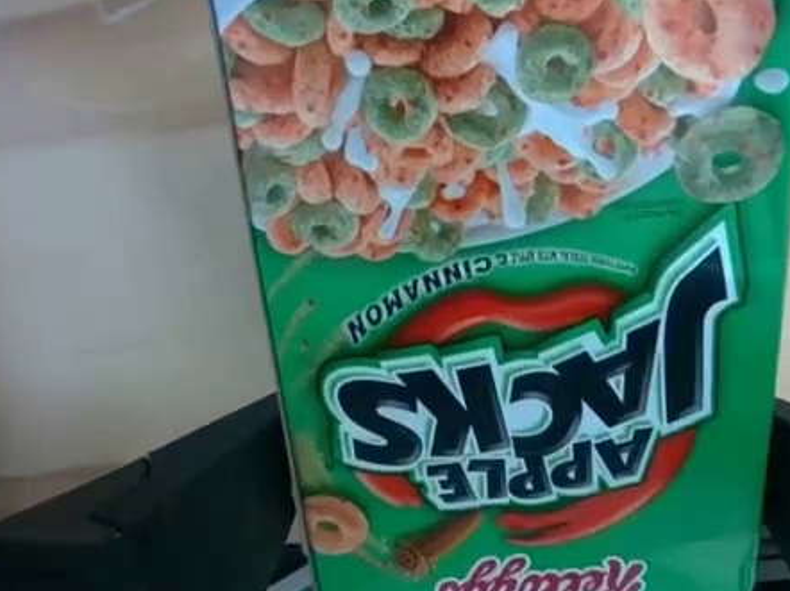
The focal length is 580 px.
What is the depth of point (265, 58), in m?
0.071
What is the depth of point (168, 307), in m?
0.133
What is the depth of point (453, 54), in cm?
7.0
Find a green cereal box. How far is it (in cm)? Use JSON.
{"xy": [515, 140], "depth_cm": 7.2}
